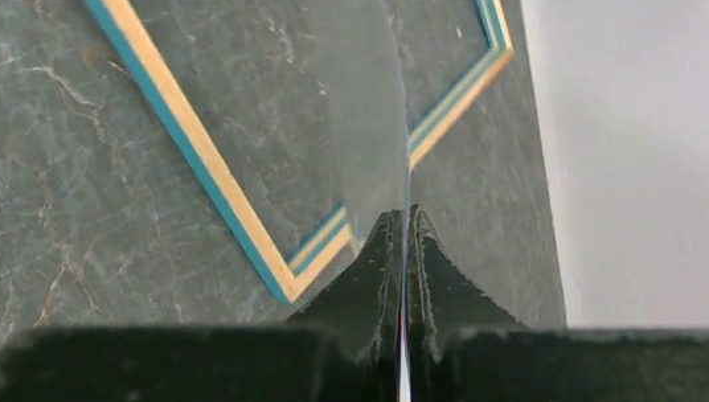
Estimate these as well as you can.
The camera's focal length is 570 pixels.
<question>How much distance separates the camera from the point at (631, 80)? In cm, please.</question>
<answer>Estimated at 69.6 cm.</answer>
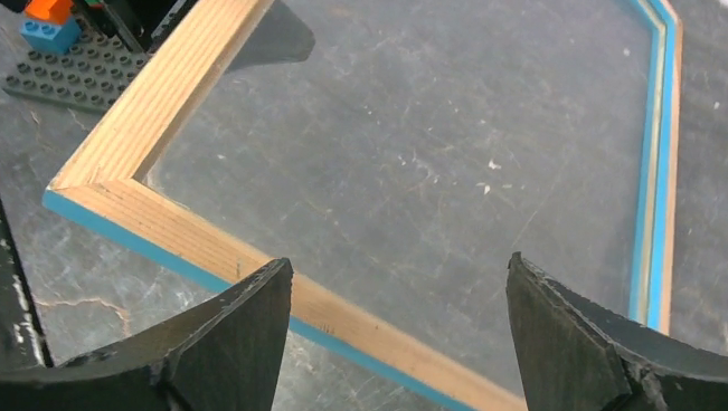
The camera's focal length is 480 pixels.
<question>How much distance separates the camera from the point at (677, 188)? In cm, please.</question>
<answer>Estimated at 38.6 cm.</answer>
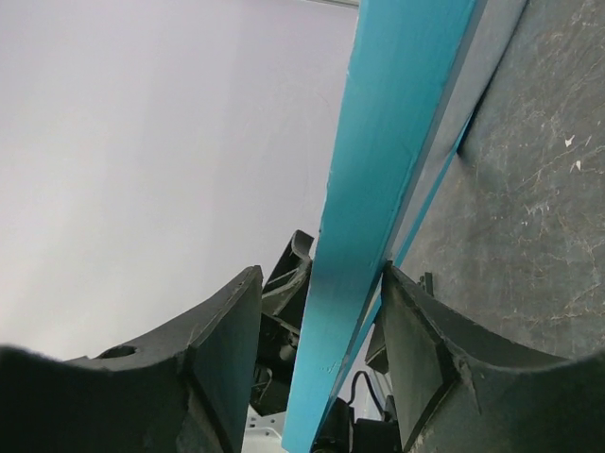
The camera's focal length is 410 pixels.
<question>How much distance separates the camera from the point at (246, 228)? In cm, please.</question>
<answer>Estimated at 87.6 cm.</answer>
